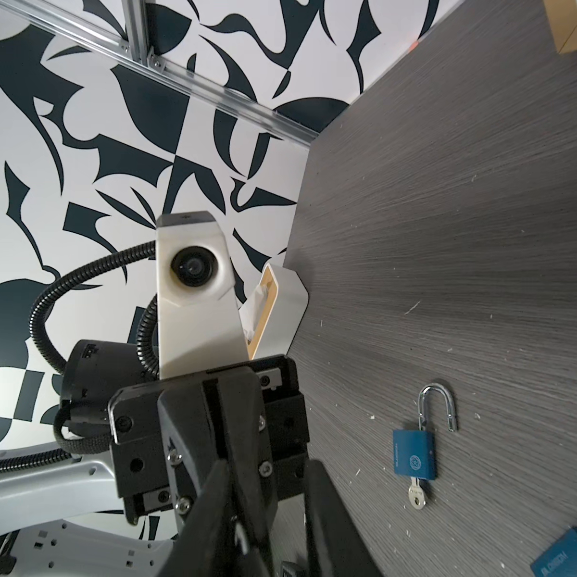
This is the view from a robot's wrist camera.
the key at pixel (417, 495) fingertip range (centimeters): 23.3
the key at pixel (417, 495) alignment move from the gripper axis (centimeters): 12.2 right, 17.0 down
